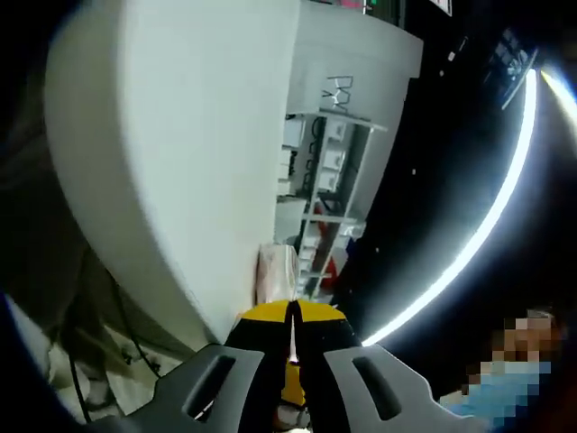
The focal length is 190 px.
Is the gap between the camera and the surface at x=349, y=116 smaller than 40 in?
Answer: nope
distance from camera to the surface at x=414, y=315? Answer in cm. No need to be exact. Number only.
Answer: 221
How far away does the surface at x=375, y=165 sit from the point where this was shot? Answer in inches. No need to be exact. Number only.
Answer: 118
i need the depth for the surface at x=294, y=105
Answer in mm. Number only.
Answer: 1233
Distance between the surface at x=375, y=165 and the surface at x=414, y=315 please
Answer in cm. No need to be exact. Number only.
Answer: 256
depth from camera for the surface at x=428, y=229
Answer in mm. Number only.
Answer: 2191
